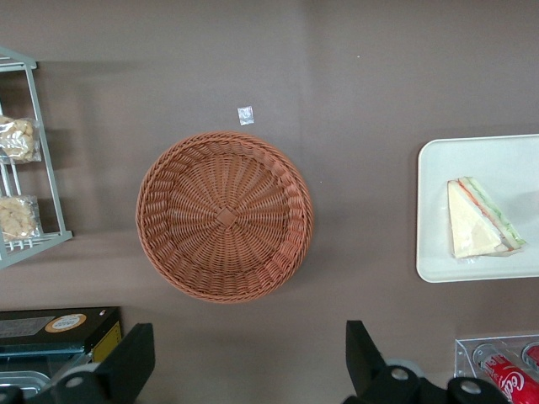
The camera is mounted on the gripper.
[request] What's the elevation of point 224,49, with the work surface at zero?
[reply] 0.0 centimetres
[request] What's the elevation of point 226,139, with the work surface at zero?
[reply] 6.0 centimetres
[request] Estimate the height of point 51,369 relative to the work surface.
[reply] 14.0 centimetres
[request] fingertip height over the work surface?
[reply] 43.7 centimetres
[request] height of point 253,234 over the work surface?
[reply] 1.6 centimetres
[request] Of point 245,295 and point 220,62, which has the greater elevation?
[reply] Point 245,295
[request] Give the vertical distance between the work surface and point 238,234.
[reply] 1.5 centimetres
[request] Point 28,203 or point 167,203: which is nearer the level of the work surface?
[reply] Point 167,203
